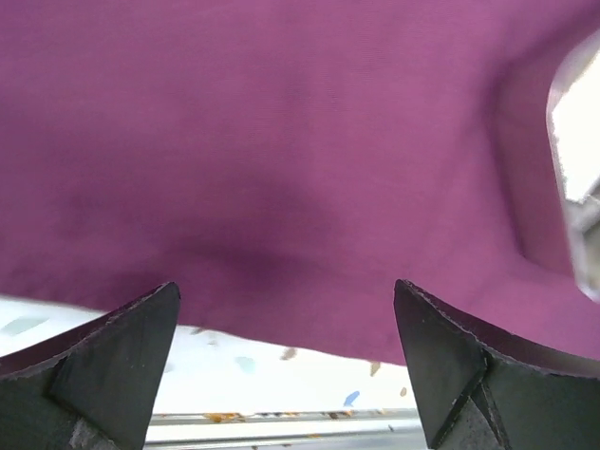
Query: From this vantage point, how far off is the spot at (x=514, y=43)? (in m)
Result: 0.204 metres
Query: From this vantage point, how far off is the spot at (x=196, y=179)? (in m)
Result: 0.157 metres
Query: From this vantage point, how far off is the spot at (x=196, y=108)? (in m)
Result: 0.150 metres
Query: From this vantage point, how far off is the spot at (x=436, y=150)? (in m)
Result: 0.202 metres
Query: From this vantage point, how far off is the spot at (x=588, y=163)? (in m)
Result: 0.244 metres
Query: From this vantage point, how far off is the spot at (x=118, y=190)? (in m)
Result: 0.146 metres
